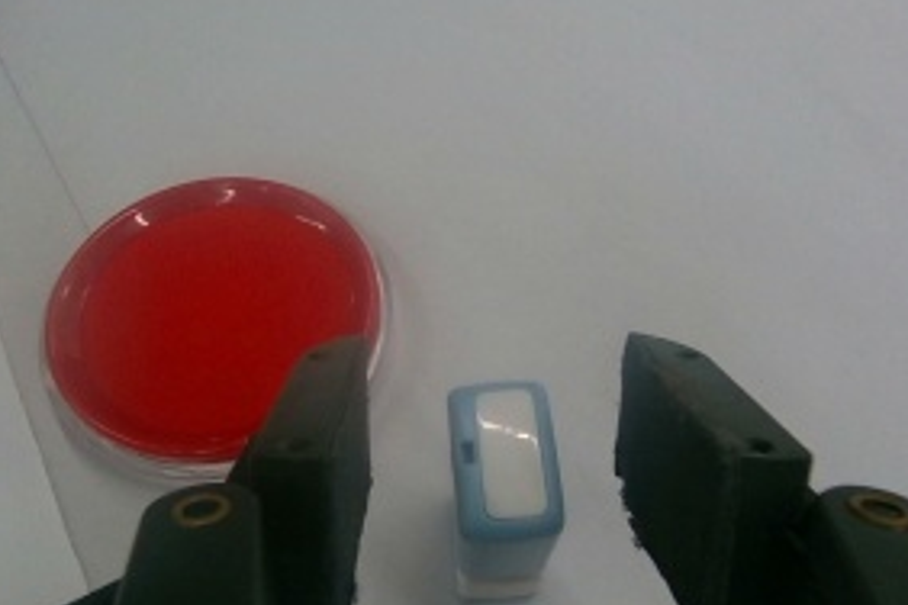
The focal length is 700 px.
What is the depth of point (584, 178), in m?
0.198
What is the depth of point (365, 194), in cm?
19.4
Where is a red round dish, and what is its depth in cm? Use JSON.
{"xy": [223, 278], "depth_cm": 16.5}
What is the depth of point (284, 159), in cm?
20.0
